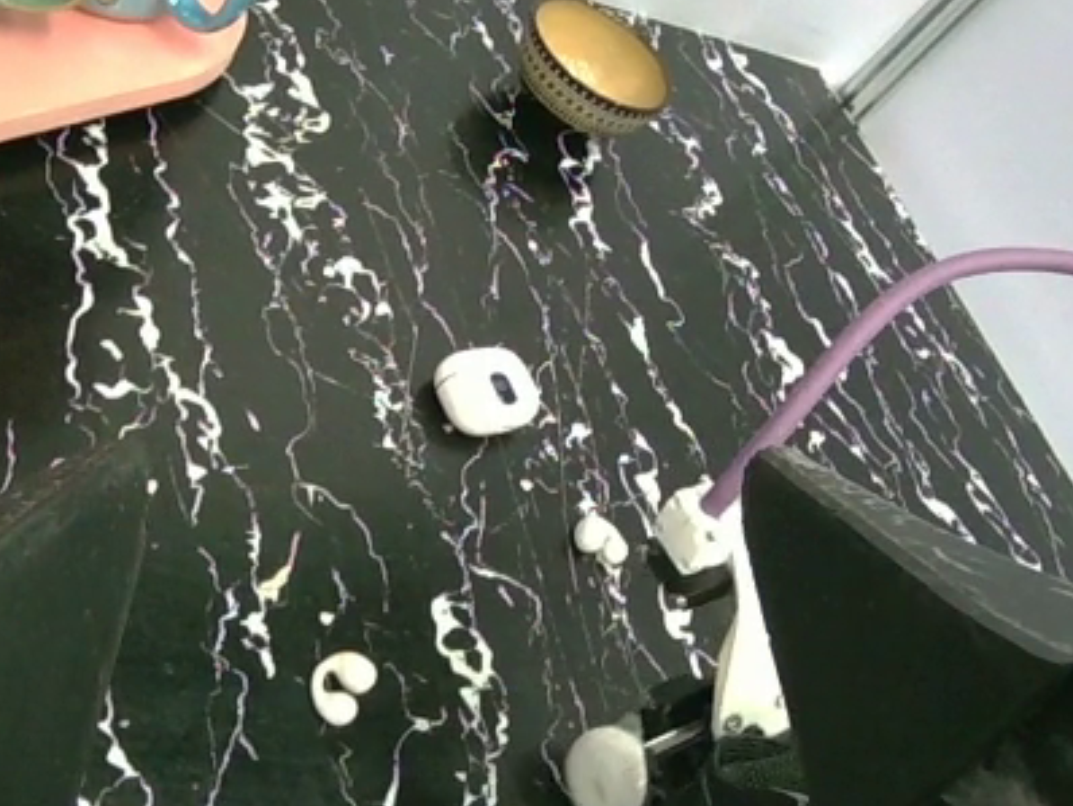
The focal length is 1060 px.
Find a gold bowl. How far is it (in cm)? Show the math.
Pixel: (594, 74)
Opposite edges: (534, 14), (646, 126)
Apparent span = sqrt((646 - 534)**2 + (126 - 14)**2) = 158 px
Actual span ~ 10.6 cm
Distance from the camera = focal length * actual span / apparent span = 1060 * 10.6 / 158 = 71.1 cm
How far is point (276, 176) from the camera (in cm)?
57.4
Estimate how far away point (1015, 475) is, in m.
0.755
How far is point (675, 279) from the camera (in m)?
0.695
